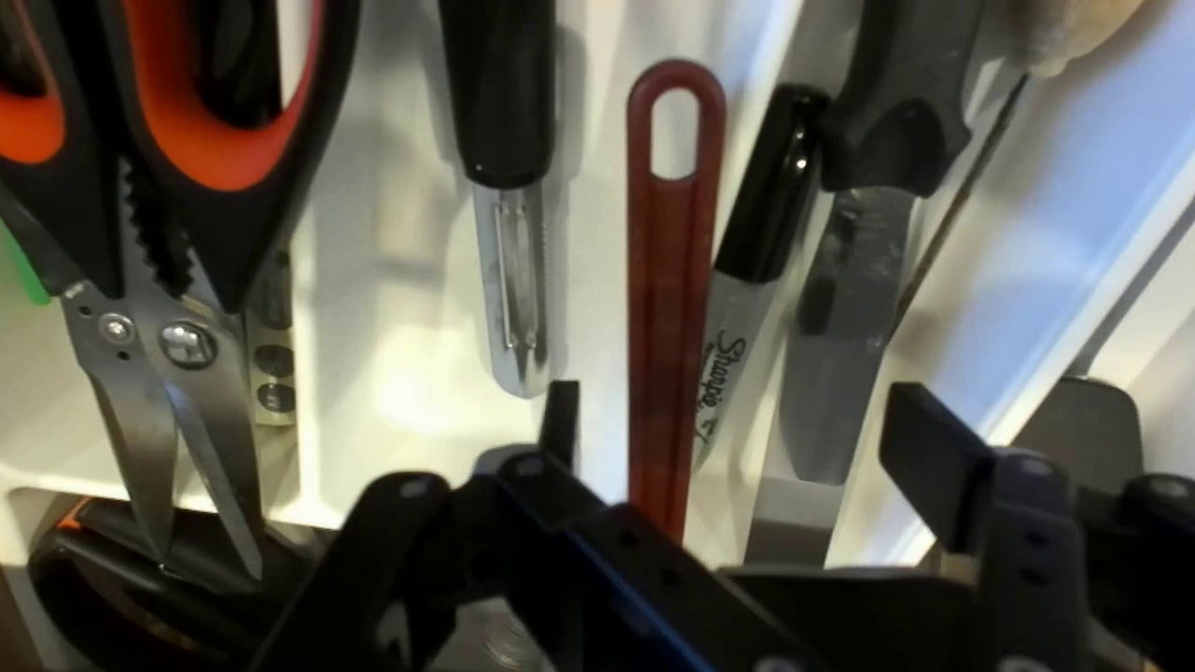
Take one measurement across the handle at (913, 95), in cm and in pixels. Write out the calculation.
Physical size ≈ 2.5 cm
Edge pixels: (843, 88), (961, 101)
Size in the image = √((961 - 843)² + (101 - 88)²) = 119 px
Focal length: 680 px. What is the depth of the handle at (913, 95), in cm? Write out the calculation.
Depth = focal length · physical size / size in the image = 680 · 2.5 / 119 = 14.3 cm
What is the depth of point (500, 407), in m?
0.242
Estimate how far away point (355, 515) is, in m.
0.105
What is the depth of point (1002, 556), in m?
0.089
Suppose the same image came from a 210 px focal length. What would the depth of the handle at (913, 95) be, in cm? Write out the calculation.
Depth = focal length · physical size / size in the image = 210 · 2.5 / 119 = 4.4 cm
